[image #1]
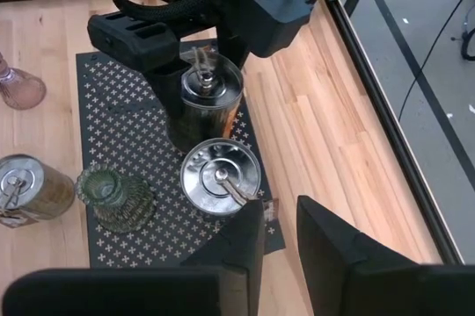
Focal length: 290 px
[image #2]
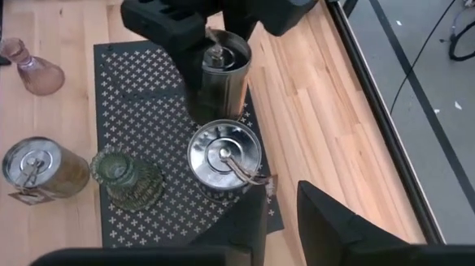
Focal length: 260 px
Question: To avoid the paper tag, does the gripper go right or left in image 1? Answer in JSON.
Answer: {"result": "right"}

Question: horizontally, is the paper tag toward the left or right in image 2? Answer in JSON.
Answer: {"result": "left"}

